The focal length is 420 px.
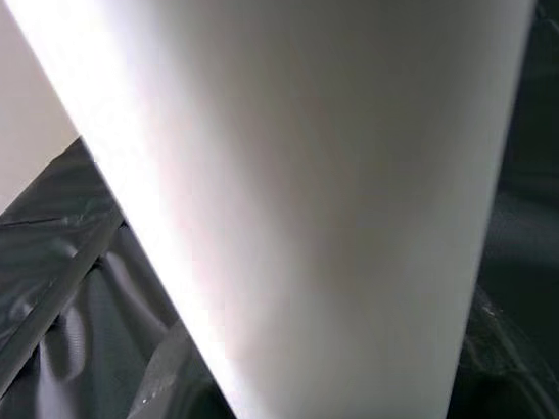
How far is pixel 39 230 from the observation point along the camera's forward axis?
12.57 inches

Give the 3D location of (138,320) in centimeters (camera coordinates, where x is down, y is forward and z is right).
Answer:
(5.9, 22.4, -7.5)

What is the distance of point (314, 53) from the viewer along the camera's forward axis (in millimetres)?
42

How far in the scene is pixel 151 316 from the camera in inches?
8.79

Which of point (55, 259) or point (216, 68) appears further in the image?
point (55, 259)

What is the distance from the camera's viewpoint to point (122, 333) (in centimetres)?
22.1

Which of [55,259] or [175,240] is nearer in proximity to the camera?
[175,240]

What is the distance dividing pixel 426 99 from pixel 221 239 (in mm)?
29

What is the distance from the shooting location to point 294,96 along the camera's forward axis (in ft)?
0.14

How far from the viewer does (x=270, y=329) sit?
5.7 centimetres

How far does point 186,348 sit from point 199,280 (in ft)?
0.05

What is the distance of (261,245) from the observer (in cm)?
5.1

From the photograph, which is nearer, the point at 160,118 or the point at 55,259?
the point at 160,118

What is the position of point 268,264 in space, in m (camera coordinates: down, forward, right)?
(0.007, 0.052, -0.001)

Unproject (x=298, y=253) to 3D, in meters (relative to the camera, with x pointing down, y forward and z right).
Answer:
(0.005, 0.051, 0.002)

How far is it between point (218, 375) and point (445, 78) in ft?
0.17

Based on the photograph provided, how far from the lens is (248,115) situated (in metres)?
0.04

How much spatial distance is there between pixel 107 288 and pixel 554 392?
239 mm

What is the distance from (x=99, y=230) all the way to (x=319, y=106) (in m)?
0.28

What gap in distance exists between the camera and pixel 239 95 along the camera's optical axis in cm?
4.4

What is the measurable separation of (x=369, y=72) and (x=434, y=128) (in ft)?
0.03
